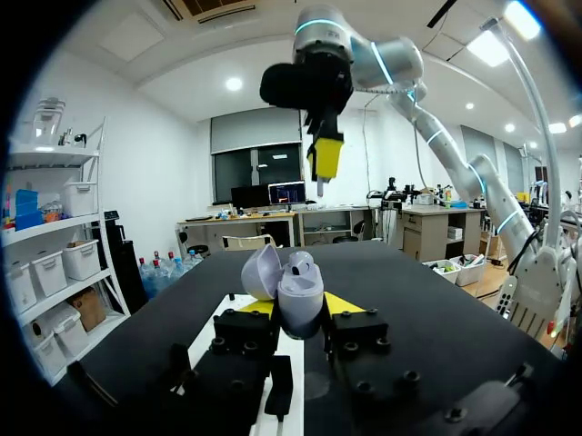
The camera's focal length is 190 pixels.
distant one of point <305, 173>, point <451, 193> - point <305, 173>
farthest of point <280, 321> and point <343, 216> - point <343, 216>
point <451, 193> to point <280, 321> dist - 2.72 m
